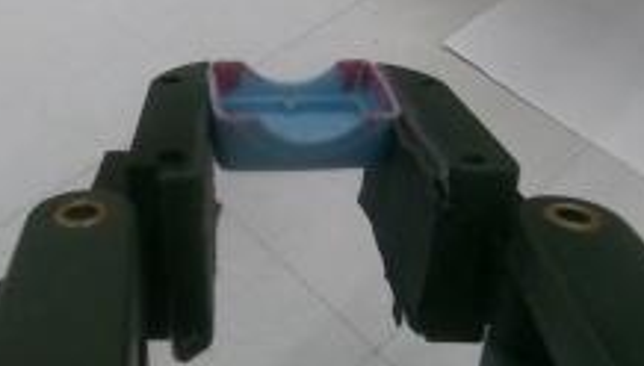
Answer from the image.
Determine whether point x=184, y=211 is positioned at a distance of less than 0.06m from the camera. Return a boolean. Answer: False
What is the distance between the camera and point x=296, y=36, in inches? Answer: About 8.6in from the camera.
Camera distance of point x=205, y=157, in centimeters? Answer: Somewhere near 8.6cm.
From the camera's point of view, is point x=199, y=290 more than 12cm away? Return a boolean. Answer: False
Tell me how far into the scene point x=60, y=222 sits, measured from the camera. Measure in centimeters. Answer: Looks like 7.3cm.
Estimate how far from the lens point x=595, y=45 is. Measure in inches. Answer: The depth is 9.0in.
